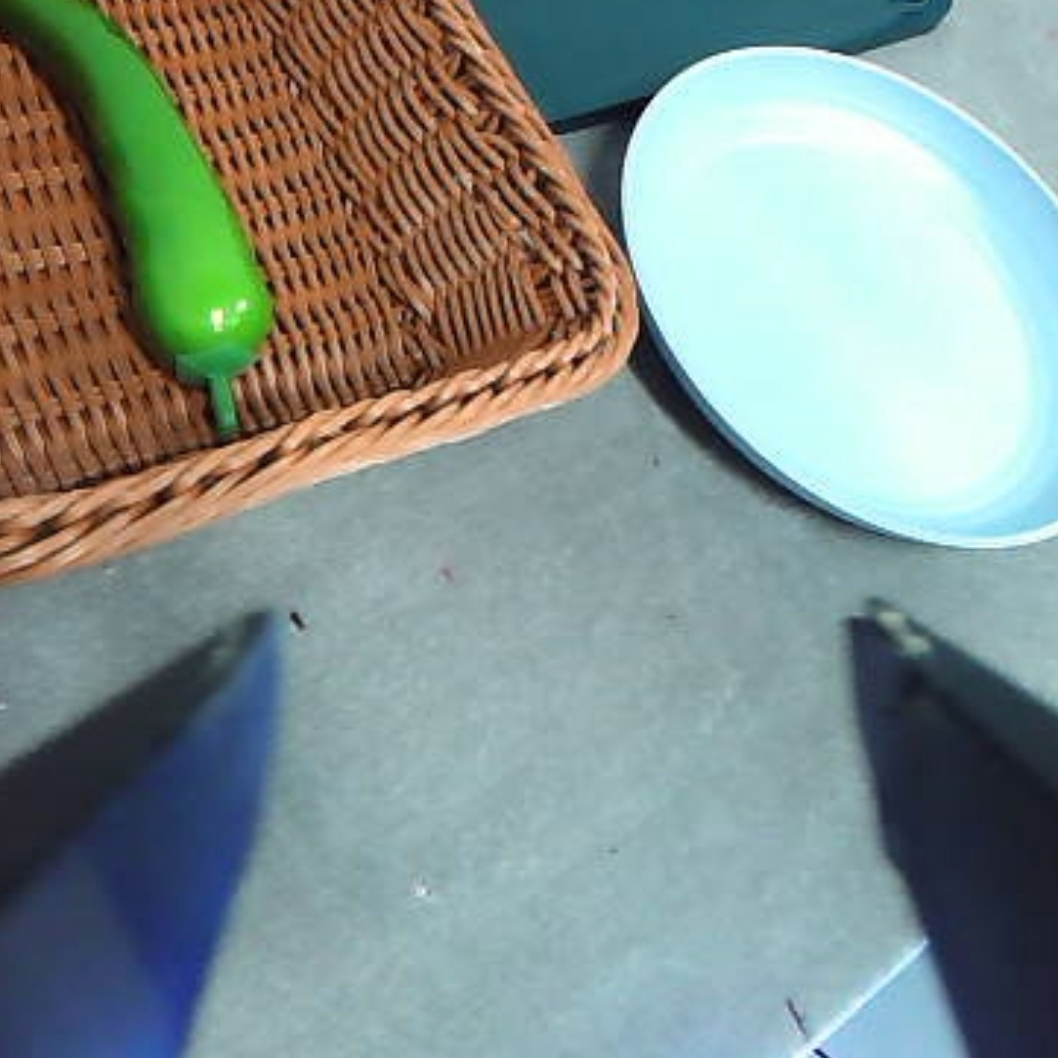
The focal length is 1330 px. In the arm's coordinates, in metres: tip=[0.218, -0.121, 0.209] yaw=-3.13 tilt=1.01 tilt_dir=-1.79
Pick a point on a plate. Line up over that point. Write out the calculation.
Plate: at (877, 297)
Going straight down, the gripper lands at: (257, 1008)
Offset right in the picture ≈ 0.187 m
Offset up in the picture ≈ 0.239 m
Picture right, in the arm's axes = (cos(yaw), sin(yaw)) = (cos(-3.13), sin(-3.13)) = (-1.000, -0.012)
Picture up, in the arm's axes = (-sin(yaw), cos(yaw)) = (0.012, -1.000)
Move = offset right × picture right + offset up × picture up = 0.187 × (-1.000, -0.012) + 0.239 × (0.012, -1.000) = (-0.184, -0.241) m
New position = tip + move = (0.218, -0.121) + (-0.184, -0.241) = (0.034, -0.362) m
Length of the move = √((-0.184)² + (-0.241)²) = 0.303 m
Lined up already (within 0.02 m)? 0.303 ≥ 0.02, so no
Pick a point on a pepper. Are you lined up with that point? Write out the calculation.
Pepper: at (206, 306)
Going straight down, the gripper lands at: (257, 1008)
Offset right in the picture ≈ -0.038 m
Offset up in the picture ≈ 0.142 m
Picture right, in the arm's axes = (cos(yaw), sin(yaw)) = (cos(-3.13), sin(-3.13)) = (-1.000, -0.012)
Picture up, in the arm's axes = (-sin(yaw), cos(yaw)) = (0.012, -1.000)
Move = offset right × picture right + offset up × picture up = -0.038 × (-1.000, -0.012) + 0.142 × (0.012, -1.000) = (0.040, -0.142) m
New position = tip + move = (0.218, -0.121) + (0.040, -0.142) = (0.258, -0.263) m
Length of the move = √(0.040² + (-0.142)²) = 0.148 m
Lined up (within 0.02 m)? 0.148 ≥ 0.02, so no
